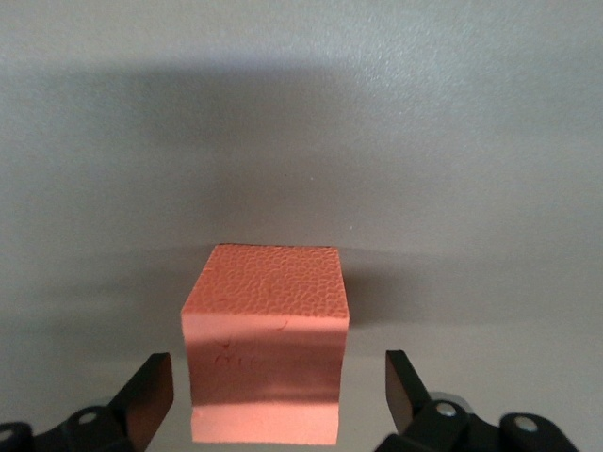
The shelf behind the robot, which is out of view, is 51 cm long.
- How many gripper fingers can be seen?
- Two gripper fingers can be seen.
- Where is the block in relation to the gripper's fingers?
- The block is between the two black gripper fingers, just ahead of them.
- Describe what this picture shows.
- A reddish-orange block with a textured top sits on a plain grey surface, with two black gripper fingers at the bottom of the view.
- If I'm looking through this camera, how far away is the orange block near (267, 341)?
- 13.5 centimeters
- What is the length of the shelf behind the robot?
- 51 cm
